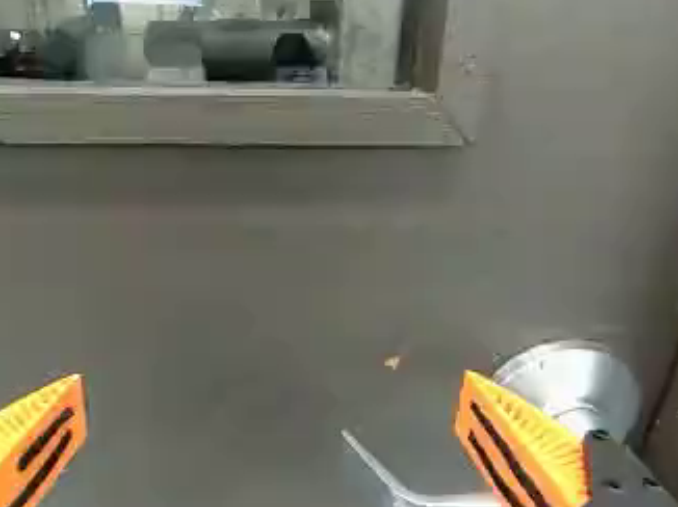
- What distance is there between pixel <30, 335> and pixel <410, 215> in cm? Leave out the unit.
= 18.7
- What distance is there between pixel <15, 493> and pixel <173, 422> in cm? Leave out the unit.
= 12.5
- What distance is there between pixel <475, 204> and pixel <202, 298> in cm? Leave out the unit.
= 13.1
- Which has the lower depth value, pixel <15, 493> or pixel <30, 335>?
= pixel <15, 493>
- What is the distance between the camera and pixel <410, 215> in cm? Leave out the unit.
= 23.2
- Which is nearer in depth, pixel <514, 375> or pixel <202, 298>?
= pixel <202, 298>
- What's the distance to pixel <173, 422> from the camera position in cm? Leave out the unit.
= 24.6
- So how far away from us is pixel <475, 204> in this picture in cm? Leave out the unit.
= 23.6
